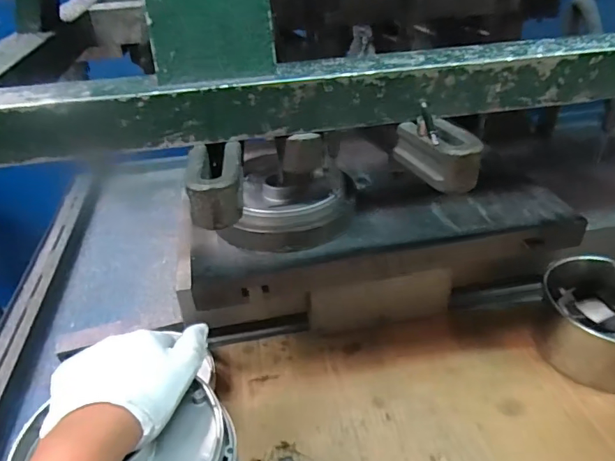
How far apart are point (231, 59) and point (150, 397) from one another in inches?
8.78

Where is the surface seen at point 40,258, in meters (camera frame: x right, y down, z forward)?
(-0.556, 0.058, 0.966)

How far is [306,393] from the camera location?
0.533 m

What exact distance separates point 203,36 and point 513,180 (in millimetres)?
445

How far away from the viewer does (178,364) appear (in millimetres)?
341

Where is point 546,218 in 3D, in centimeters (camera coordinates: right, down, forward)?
(25.8, -1.3, 50.3)

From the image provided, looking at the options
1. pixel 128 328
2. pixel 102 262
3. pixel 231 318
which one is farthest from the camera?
pixel 102 262

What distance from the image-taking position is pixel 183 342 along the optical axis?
36.9 cm

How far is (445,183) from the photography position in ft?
0.916

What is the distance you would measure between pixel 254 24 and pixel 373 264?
10.70 inches

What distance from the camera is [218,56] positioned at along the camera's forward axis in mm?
276

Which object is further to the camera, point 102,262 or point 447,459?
point 102,262

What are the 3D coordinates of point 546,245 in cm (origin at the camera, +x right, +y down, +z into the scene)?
(26.3, 1.6, 51.2)

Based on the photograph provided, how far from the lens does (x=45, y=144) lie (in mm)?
279

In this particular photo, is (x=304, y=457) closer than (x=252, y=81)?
No

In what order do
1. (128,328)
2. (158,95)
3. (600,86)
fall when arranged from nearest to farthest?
1. (158,95)
2. (600,86)
3. (128,328)

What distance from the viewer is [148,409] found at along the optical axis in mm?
305

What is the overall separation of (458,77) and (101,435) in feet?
1.030

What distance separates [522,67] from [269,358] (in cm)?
42.5

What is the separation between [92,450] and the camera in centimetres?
27.3

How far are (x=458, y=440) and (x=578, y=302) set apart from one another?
0.795 ft

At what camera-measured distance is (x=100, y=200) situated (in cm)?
123.8

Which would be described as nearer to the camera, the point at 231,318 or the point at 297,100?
the point at 297,100
